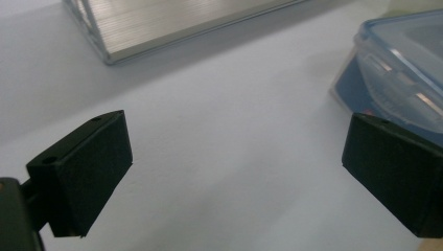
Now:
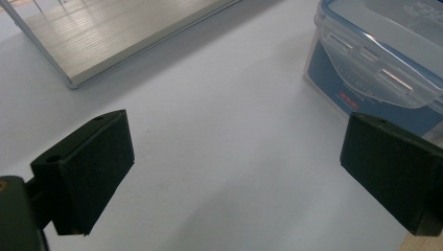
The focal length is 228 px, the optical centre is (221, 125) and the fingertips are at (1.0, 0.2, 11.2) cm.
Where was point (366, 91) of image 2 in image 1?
[394, 112]
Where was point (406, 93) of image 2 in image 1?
[437, 118]
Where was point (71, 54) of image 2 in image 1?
[111, 32]
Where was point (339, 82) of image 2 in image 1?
[367, 100]
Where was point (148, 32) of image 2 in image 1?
[189, 24]
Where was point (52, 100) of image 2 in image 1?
[87, 72]
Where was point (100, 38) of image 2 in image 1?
[141, 21]
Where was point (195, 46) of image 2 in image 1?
[230, 45]
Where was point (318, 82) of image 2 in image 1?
[344, 97]
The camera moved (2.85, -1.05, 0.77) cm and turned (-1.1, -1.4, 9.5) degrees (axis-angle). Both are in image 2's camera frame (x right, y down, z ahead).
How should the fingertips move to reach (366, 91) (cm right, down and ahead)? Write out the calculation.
Same point in image 1: (394, 112)
Lens distortion: small
Without the rotation = (394, 112) rotated by (1.1, 1.4, -9.5) degrees = (398, 78)
Parallax in x = 398 - 366 = 32 px
Pixels from centre = 398 - 221 = 177 px
Depth = (focal length × move right - pixels from centre × move ahead) / parallax = (228 × 2.85 - 177 × 0.77) / 32 = (649.8 - 136.29) / 32 = 513.51 / 32 = 16.0 cm
Right of the camera = (x - centre x) × depth / focal length = (366 - 221) × 16.0 / 228 = 10.2 cm
Down from the camera = (y - centre y) × depth / focal length = (91 - 125) × 16.0 / 228 = -2.4 cm
From the fingertips = (right, down, depth) - fingertips = (10.2, -2.4, 16.0) - (1.0, 0.2, 11.2) = (9.2, -2.6, 4.8) cm
Between the fingers? no
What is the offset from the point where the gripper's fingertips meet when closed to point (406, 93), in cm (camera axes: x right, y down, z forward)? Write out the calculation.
Same point in image 1: (437, 118)
Lens distortion: small
Without the rotation = (437, 118) rotated by (1.1, 1.4, -9.5) degrees = (444, 76)
Parallax in x = 444 - 406 = 38 px
Pixels from centre = 444 - 221 = 223 px
Depth = (focal length × move right - pixels from centre × move ahead) / parallax = (228 × 2.85 - 223 × 0.77) / 38 = (649.8 - 171.71) / 38 = 478.09 / 38 = 12.6 cm
Right of the camera ≈ 10.4 cm
Down from the camera ≈ -1.8 cm
From the fingertips = (right, down, depth) - fingertips = (10.4, -1.8, 12.6) - (1.0, 0.2, 11.2) = (9.4, -2.0, 1.4) cm
Between the fingers? no
